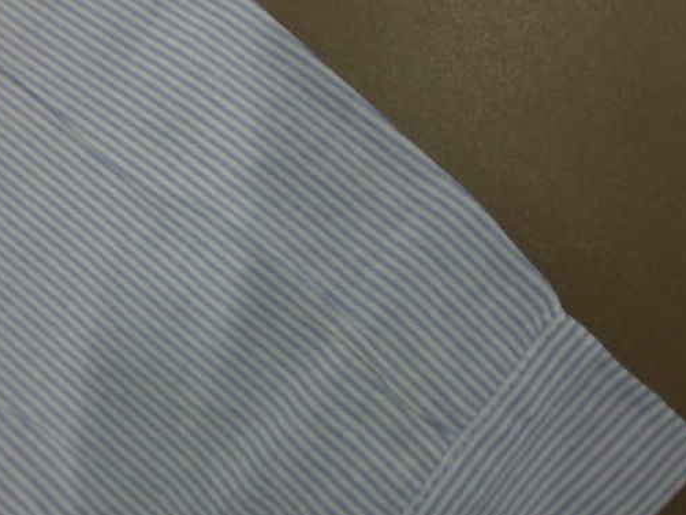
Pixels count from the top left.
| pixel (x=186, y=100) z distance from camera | 151 millimetres |
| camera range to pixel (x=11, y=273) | 151 millimetres |
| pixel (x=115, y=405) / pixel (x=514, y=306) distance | 96 millimetres |
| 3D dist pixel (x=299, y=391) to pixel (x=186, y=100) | 75 millimetres |
